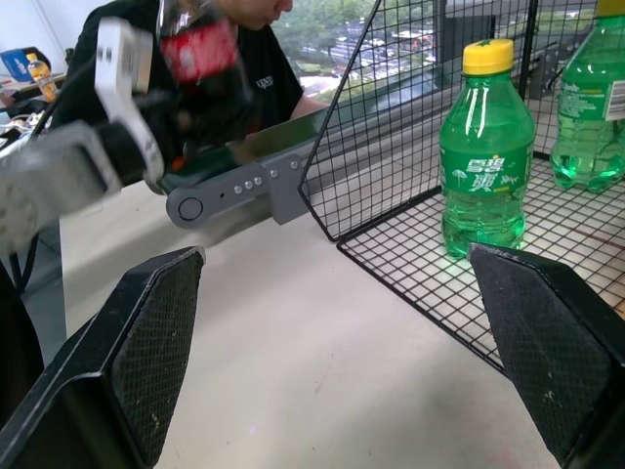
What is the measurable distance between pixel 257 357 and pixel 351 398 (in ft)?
0.23

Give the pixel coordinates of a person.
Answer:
[244, 39]

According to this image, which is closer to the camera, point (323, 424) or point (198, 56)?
point (323, 424)

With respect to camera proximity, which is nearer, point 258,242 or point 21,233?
point 21,233

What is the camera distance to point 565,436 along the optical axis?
65mm

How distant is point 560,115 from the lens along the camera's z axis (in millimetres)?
330

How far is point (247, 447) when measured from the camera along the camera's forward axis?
20.8 centimetres

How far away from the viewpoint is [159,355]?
72mm

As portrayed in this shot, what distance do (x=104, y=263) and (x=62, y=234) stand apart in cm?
13.5

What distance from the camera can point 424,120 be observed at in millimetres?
447

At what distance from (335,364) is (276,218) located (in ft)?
0.60

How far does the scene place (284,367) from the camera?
0.25 meters

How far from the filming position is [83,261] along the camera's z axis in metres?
0.41

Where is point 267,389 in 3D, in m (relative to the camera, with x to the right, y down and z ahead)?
(-0.025, 0.095, 0.236)

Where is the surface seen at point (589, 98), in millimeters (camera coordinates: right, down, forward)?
(223, -108, 302)

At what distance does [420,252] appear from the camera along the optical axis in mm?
320

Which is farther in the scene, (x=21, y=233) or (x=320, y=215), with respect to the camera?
(x=320, y=215)

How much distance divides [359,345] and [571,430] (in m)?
0.19
